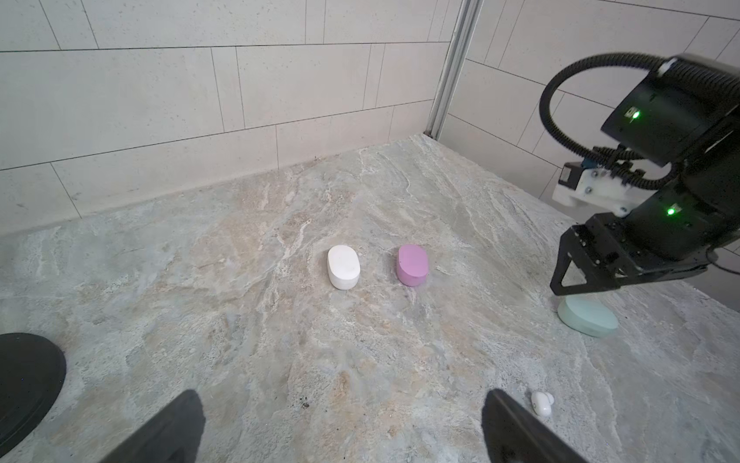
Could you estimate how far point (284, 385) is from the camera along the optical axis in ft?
0.879

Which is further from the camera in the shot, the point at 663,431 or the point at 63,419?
the point at 663,431

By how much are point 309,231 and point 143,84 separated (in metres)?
0.304

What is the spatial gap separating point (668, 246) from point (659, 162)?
9.4 cm

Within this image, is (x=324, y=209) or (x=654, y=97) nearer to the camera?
(x=654, y=97)

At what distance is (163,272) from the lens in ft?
1.077

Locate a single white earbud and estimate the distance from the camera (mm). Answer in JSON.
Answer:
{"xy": [542, 402], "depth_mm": 296}

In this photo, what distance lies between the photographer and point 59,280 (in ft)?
0.975

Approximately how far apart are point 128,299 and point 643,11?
83.0cm

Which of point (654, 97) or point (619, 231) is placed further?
point (619, 231)

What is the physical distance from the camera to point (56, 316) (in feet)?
0.887

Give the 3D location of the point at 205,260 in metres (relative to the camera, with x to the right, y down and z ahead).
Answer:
(-0.210, 0.035, 0.353)

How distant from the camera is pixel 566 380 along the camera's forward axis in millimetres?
330

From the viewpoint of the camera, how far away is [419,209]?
0.541 meters

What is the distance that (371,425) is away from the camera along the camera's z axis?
0.853ft

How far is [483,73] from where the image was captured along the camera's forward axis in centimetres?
72.3

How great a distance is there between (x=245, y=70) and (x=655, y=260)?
574 millimetres

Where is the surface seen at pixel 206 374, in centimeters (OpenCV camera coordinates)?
(-15.4, 12.5, 26.1)
